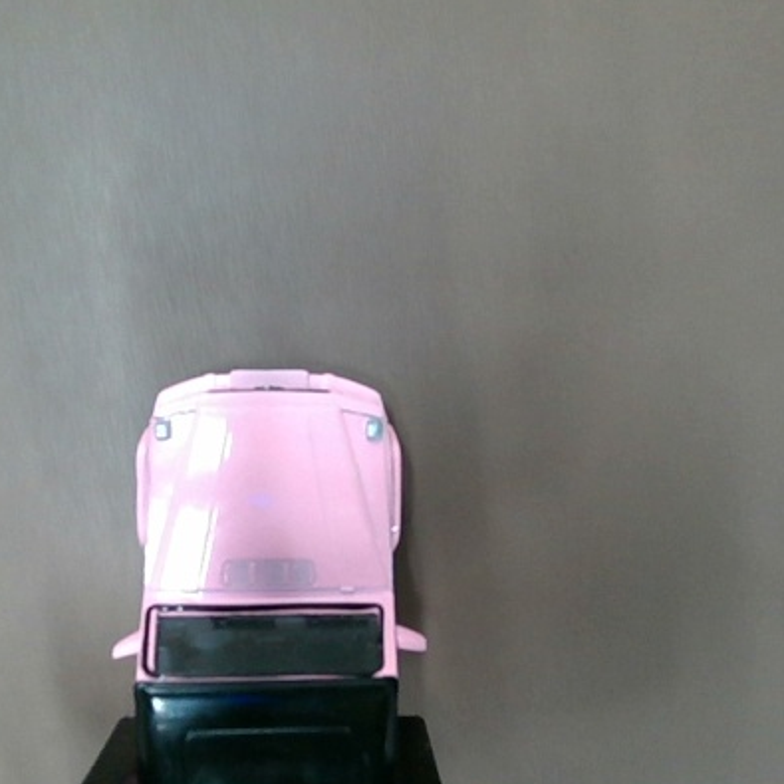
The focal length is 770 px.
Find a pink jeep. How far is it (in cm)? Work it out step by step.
Pixel: (264, 467)
Endpoints: (266, 372), (269, 677)
Size in the image = √((269 - 266)² + (677 - 372)²) = 305 px
Actual size ≈ 5.9 cm
Depth = focal length · actual size / size in the image = 770 · 5.9 / 305 = 14.9 cm
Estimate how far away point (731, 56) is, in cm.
15.8
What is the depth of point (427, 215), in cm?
16.0
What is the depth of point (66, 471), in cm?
16.4
